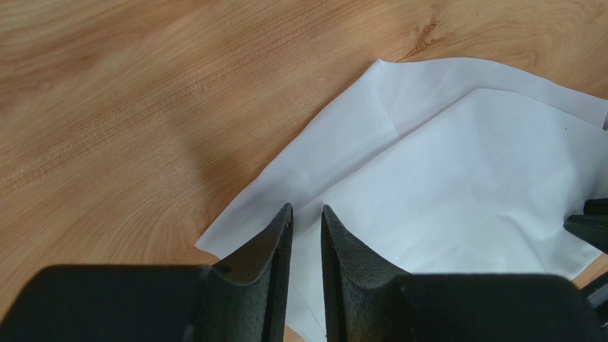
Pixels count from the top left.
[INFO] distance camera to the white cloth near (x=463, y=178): 17.4 centimeters
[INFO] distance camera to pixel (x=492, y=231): 18.6 centimeters
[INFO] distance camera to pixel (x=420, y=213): 17.2 centimeters
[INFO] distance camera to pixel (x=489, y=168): 17.7 centimeters
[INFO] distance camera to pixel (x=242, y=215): 15.0 centimeters
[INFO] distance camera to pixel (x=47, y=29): 11.9 centimeters
